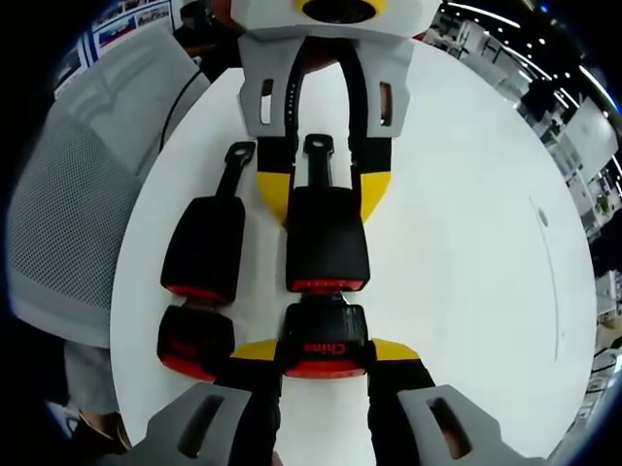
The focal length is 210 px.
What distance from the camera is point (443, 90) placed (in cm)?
33.6

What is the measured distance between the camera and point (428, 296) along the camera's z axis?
0.486 ft

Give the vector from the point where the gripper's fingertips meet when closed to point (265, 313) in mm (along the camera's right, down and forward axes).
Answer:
(-40, -11, 10)

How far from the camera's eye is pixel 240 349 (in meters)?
0.085

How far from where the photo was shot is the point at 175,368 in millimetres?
90

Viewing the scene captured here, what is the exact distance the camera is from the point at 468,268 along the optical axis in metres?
0.161

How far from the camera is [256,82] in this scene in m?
0.086

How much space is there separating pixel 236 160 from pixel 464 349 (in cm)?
27.8

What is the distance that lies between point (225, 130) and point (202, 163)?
5.6 cm

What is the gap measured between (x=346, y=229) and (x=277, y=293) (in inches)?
2.59

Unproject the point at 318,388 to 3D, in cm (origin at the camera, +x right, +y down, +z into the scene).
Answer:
(0.0, 10.4, 11.8)

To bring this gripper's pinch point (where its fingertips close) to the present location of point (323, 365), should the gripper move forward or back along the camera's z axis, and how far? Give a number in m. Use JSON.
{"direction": "back", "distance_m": 0.028}

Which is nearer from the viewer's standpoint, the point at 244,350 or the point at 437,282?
the point at 244,350

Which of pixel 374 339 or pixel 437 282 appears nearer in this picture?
pixel 374 339

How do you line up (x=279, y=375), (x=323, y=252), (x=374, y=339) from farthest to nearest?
(x=323, y=252) → (x=374, y=339) → (x=279, y=375)

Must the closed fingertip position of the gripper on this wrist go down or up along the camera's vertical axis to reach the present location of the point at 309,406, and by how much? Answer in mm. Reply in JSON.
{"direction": "down", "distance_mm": 56}

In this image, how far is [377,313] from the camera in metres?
0.141

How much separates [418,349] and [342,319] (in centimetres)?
7.9

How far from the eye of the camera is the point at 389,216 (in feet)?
0.570

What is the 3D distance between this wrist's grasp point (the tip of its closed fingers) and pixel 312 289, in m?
0.031

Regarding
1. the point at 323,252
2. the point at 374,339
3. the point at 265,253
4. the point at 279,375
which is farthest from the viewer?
the point at 265,253

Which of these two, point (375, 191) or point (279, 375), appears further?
point (375, 191)

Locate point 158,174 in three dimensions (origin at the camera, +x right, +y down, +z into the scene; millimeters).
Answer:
(-183, -76, 177)

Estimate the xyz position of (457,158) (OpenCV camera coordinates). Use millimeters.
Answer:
(192, -113, 221)

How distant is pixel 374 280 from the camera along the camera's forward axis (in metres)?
0.151

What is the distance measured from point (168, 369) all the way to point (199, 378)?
51 mm

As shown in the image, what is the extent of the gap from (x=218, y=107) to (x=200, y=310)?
27.3cm
